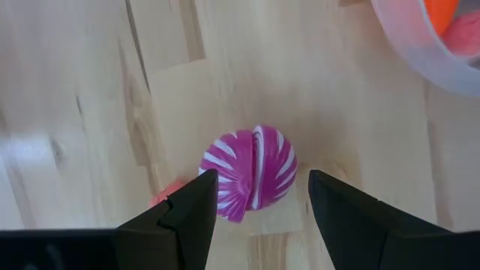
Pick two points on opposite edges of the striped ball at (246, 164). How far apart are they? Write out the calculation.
Actual span ≈ 4.4 cm
Opposite edges: (229, 133), (269, 205)
Span in the image = √((269 - 229)² + (205 - 133)²) = 82 px
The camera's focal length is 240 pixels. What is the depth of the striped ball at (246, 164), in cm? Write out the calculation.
Depth = focal length × actual span / span in the image = 240 × 4.4 / 82 = 12.9 cm
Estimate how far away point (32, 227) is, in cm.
19.6
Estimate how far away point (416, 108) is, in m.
0.153
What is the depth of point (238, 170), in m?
0.125
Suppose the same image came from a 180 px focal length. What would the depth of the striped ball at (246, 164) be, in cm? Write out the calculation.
Depth = focal length × actual span / span in the image = 180 × 4.4 / 82 = 9.7 cm
